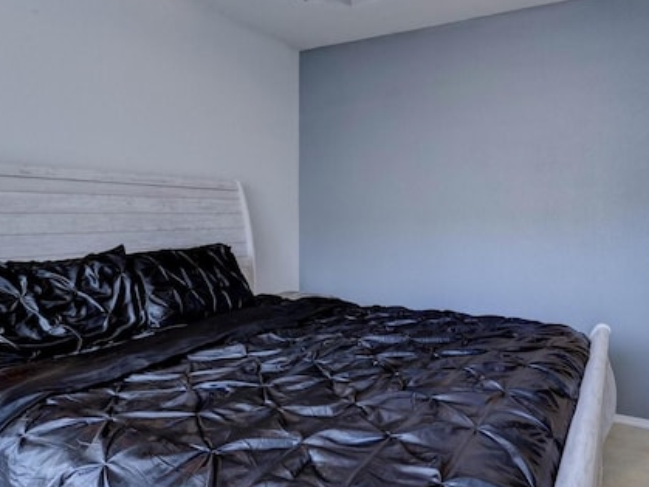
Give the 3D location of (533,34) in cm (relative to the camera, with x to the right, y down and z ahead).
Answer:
(144, -144, 341)

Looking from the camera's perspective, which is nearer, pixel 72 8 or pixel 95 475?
pixel 95 475

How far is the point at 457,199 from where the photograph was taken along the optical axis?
12.3ft

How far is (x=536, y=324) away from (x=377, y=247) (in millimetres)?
1744

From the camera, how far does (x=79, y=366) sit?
174cm

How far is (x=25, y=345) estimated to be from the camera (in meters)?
1.84

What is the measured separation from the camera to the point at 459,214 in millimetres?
3763

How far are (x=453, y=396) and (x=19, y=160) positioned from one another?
219 cm

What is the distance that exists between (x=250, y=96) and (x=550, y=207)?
2.33 metres

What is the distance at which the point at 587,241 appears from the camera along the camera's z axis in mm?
3334

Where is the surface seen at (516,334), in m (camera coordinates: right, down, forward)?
(0.86, 0.40, 2.30)

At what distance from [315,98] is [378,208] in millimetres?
1130

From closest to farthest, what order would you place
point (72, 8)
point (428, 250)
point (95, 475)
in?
point (95, 475) → point (72, 8) → point (428, 250)

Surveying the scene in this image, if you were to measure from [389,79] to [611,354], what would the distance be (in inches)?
98.7

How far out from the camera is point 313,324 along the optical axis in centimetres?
252

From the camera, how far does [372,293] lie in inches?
163

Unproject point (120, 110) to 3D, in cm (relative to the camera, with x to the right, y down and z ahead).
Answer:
(-116, -76, 283)

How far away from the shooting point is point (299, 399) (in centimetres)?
153

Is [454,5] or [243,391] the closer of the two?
[243,391]

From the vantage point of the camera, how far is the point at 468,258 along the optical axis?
147 inches

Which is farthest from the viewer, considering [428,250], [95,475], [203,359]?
[428,250]

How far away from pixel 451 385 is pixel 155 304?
4.61 ft

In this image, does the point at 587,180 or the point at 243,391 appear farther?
the point at 587,180
